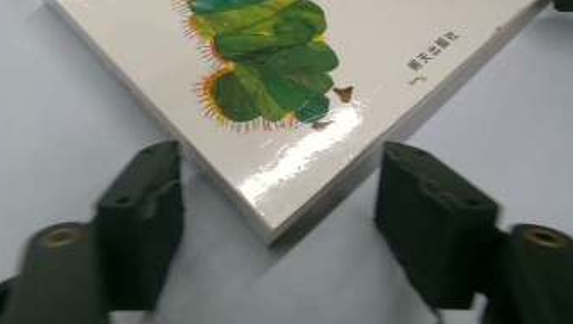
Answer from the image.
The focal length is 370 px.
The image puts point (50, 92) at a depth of 11.8 centimeters.
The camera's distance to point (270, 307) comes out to 9.5 centimeters.
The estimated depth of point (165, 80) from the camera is 9.9 centimeters.
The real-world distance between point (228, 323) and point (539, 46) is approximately 15.5 centimeters.
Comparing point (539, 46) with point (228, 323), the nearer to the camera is point (228, 323).
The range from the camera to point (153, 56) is 10.2 centimeters.
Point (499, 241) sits 7.0 centimeters from the camera.
